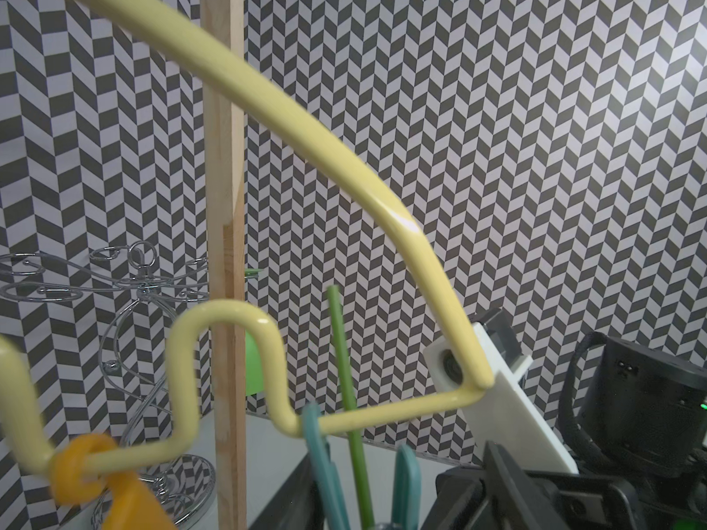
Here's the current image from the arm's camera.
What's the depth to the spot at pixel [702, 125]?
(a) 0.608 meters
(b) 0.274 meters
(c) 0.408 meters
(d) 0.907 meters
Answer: c
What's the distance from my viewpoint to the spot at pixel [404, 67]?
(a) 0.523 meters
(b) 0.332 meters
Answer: a
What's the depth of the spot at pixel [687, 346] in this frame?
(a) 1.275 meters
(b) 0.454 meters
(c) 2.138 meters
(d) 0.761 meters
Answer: b
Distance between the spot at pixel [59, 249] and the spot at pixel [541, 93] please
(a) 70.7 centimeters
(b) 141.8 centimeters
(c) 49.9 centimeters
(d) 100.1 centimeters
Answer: a
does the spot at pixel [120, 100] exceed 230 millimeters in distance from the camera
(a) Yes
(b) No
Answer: a
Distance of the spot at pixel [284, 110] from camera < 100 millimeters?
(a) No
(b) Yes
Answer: b
